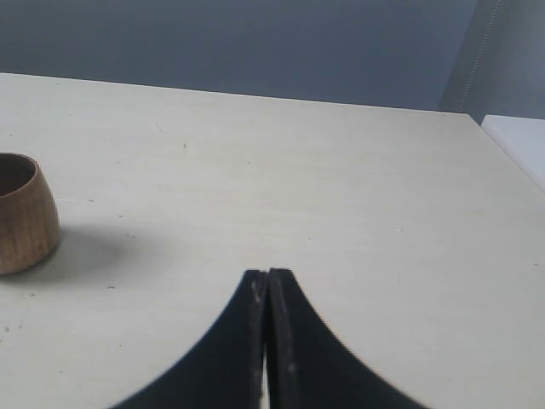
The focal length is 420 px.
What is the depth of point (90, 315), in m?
0.308
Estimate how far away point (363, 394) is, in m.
0.062
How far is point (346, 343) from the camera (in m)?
0.309
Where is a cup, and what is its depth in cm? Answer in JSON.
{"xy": [25, 214], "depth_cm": 30.1}
